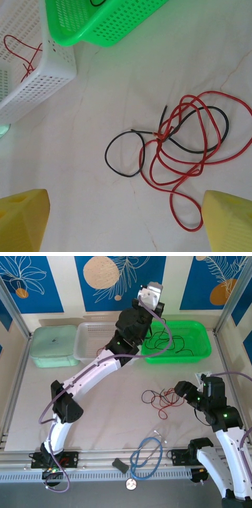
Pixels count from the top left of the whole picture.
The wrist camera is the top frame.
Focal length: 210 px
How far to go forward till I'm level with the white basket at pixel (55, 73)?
0.313 m
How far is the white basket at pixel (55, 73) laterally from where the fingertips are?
0.128 m to the left
